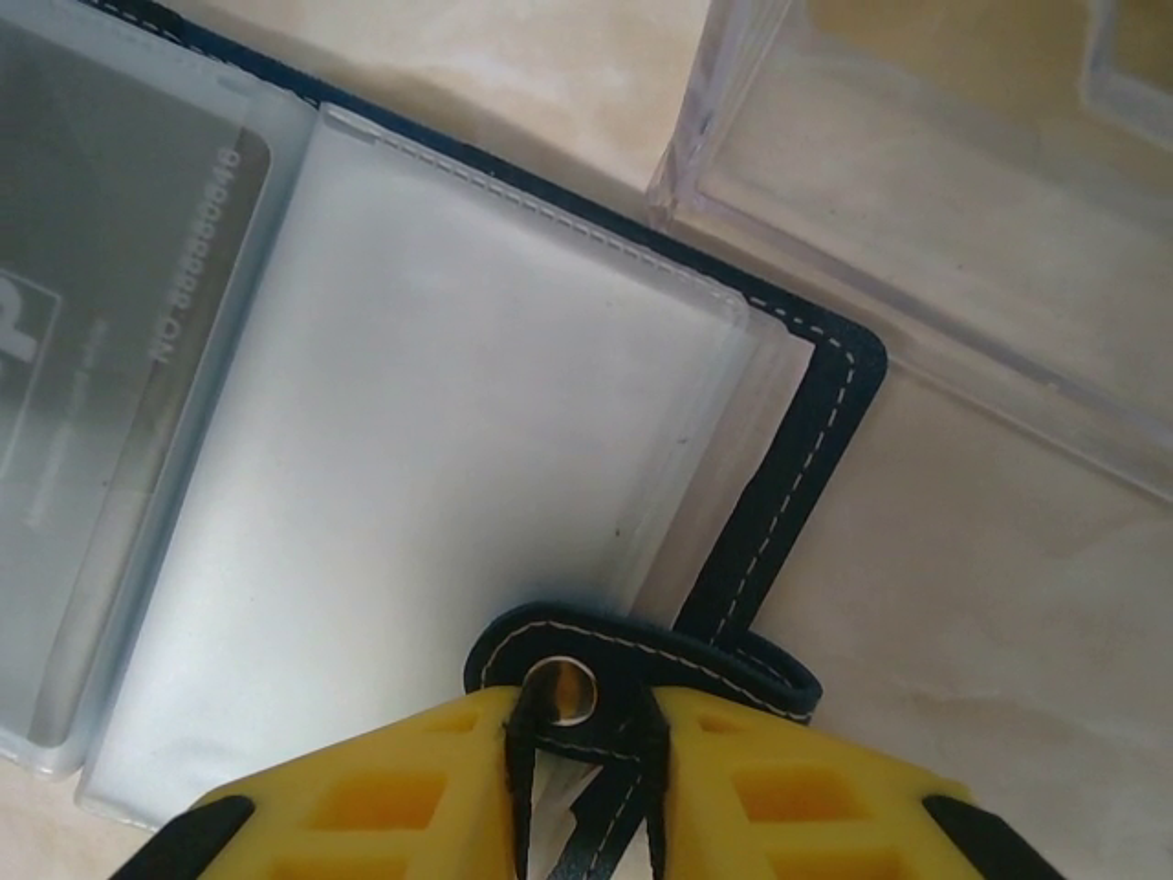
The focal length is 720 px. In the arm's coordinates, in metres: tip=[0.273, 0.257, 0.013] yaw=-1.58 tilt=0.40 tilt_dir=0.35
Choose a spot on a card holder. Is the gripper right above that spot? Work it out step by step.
Card holder: pixel (499, 398)
Where the gripper would land: (591, 720)
Offset right in the image ~ -0.011 m
Offset up in the image ~ 0.042 m
Image right, in the arm's axes = (cos(yaw), sin(yaw)) = (cos(-1.58), sin(-1.58)) = (-0.009, -1.000)
Image up, in the arm's axes = (-sin(yaw), cos(yaw)) = (1.000, -0.009)
Move = offset right * image right + offset up * image up = -0.011 * (-0.009, -1.000) + 0.042 * (1.000, -0.009) = (0.042, 0.011) m
Target = tip + move = (0.273, 0.257) + (0.042, 0.011) = (0.315, 0.268) m
Length of the move = sqrt(0.042**2 + 0.011**2) = 0.043 m
Lined up (within 0.02 m)? 0.043 >= 0.02, so no
